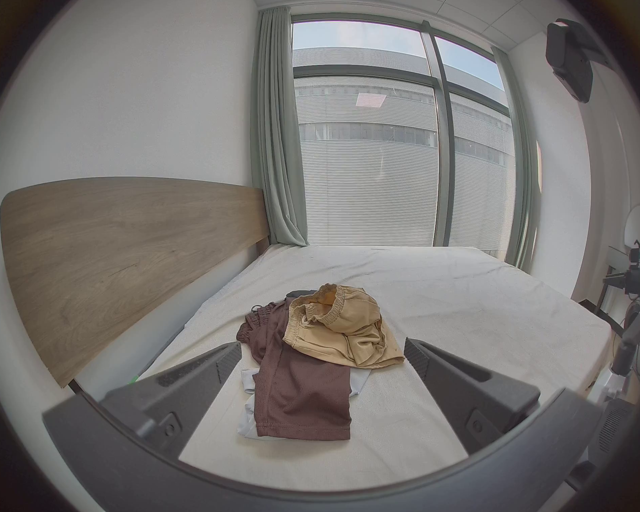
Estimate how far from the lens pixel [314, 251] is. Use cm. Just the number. 127.2
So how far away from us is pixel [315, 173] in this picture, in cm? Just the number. 145.0
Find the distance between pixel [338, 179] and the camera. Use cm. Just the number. 145.8
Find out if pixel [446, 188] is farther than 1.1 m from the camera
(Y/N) Y
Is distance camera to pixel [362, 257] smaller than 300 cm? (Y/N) Y
